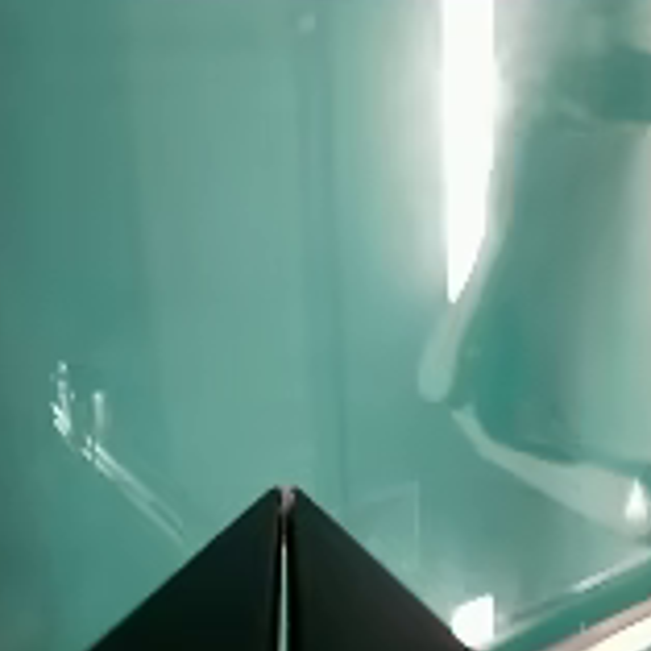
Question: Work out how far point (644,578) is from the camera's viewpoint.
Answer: The camera is 60.3 centimeters from point (644,578).

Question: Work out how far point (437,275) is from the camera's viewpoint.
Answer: The camera is 46.0 centimeters from point (437,275).

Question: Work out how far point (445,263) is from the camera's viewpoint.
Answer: The camera is 46.1 centimeters from point (445,263).

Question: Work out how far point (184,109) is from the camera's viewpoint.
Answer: The camera is 37.7 centimeters from point (184,109).

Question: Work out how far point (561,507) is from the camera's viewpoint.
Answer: The camera is 54.8 centimeters from point (561,507).

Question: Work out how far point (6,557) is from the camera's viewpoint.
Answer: The camera is 38.3 centimeters from point (6,557).

